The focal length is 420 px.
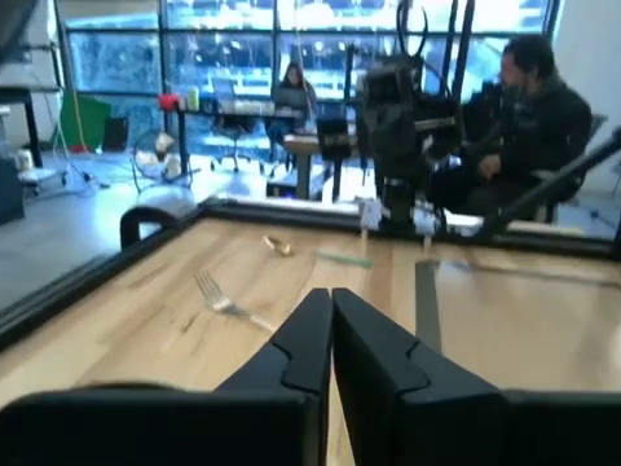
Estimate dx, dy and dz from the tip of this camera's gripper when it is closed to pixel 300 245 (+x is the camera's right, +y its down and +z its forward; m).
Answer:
(-0.023, 0.001, 0.604)

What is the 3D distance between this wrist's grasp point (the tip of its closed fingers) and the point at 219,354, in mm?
333

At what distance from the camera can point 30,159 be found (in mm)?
3986

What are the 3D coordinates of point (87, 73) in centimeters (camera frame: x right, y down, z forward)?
(-245.5, -175.6, 448.9)

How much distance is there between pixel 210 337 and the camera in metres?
0.440

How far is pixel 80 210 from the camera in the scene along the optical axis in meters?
3.623

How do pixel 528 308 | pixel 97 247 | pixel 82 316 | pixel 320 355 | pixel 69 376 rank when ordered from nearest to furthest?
pixel 320 355 → pixel 69 376 → pixel 82 316 → pixel 528 308 → pixel 97 247

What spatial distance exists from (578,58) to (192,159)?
12.128 ft

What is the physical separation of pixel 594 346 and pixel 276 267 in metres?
0.400

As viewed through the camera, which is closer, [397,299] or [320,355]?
[320,355]

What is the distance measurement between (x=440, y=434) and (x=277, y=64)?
4.506 meters

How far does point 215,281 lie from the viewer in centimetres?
56.6

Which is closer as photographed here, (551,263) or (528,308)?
(528,308)

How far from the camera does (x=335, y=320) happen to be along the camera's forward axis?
90 mm

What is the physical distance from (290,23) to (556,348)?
4269 mm

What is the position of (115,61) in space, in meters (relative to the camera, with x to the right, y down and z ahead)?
(-2.102, -1.848, 4.420)

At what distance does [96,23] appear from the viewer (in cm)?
434.6

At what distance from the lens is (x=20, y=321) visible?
0.416 metres

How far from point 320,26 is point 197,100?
1.410 m

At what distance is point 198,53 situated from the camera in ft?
13.982

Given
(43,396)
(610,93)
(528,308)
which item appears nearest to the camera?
(43,396)

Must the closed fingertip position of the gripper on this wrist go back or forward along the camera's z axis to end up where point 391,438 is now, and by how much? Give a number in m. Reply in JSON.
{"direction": "back", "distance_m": 0.047}

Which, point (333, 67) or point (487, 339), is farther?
point (333, 67)

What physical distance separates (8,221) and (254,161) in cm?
223.7

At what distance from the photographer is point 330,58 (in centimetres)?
414.0

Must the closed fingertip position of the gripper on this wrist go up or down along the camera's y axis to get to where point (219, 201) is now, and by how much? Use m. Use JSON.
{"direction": "up", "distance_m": 0.087}

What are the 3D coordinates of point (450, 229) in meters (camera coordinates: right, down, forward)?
(0.254, -0.006, 0.772)
